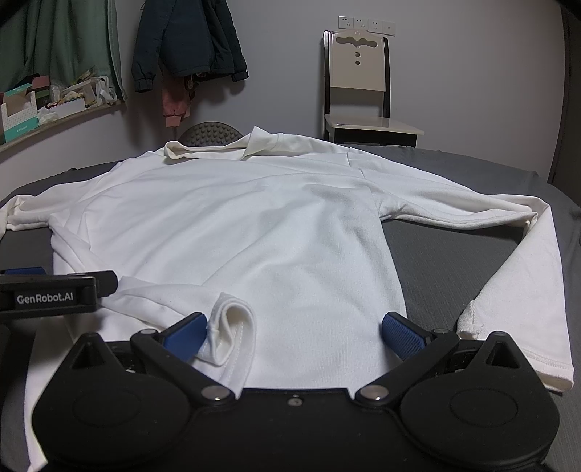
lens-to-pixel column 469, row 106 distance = 1.240 m
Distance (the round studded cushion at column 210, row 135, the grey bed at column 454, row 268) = 1.506 m
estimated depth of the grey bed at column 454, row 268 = 0.187 m
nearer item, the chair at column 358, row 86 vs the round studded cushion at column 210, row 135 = the chair
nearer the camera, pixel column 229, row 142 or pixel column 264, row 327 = pixel column 264, row 327
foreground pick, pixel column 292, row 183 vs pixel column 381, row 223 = pixel column 381, row 223
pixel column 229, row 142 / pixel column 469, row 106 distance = 1.485 m
